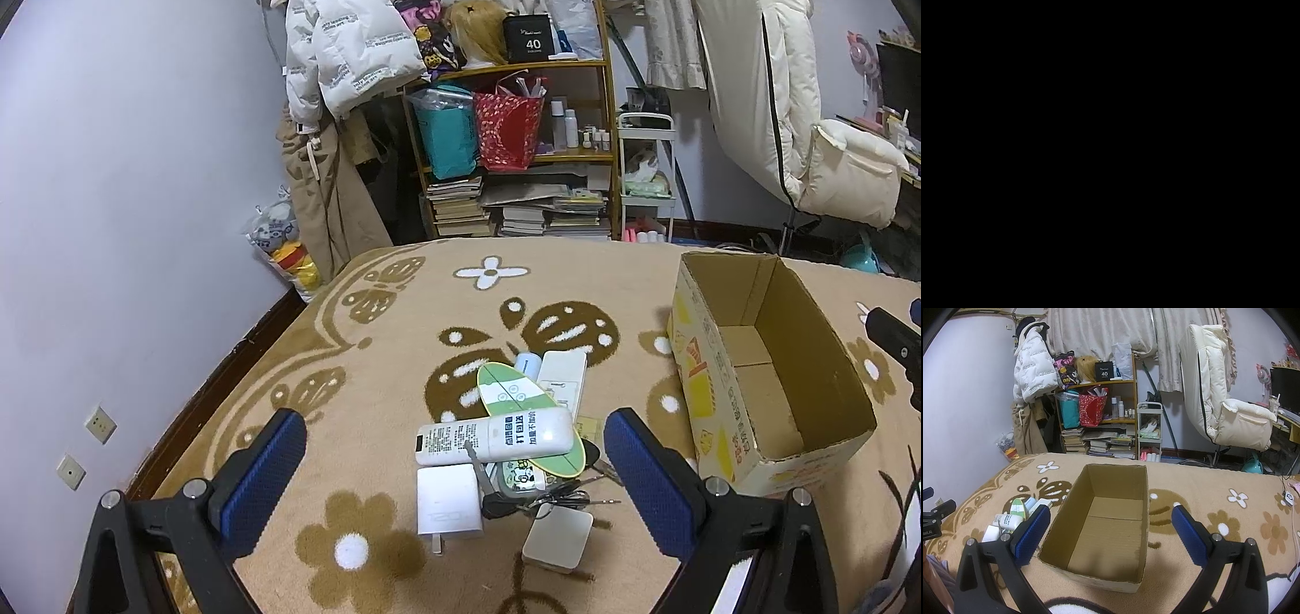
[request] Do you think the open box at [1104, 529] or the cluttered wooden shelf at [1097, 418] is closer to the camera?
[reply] open box
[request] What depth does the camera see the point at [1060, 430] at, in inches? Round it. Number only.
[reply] 52
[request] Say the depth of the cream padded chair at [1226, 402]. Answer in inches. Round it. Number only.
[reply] 19
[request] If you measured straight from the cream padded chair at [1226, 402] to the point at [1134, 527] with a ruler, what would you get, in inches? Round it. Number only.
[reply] 27
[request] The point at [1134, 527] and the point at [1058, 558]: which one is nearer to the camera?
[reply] point at [1058, 558]
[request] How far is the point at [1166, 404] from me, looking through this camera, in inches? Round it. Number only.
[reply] 48
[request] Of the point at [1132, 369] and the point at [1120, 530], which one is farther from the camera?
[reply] point at [1132, 369]
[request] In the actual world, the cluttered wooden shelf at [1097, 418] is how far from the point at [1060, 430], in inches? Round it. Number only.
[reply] 18
